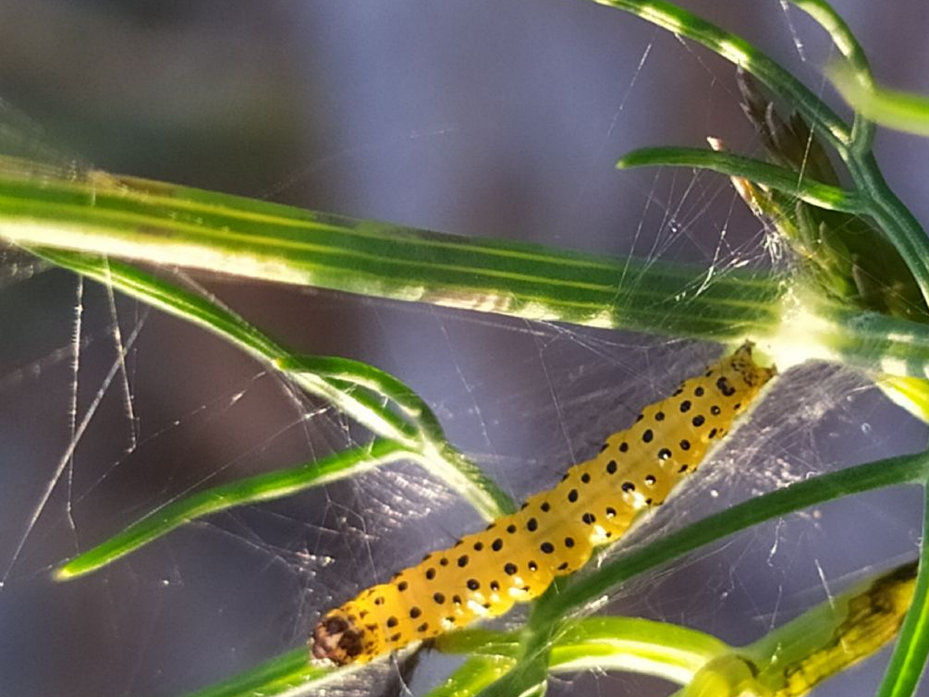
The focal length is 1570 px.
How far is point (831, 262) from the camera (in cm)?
4.8
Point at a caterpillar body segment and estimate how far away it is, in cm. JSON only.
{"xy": [546, 524], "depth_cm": 5.3}
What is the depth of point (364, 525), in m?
0.066
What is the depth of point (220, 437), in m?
0.071
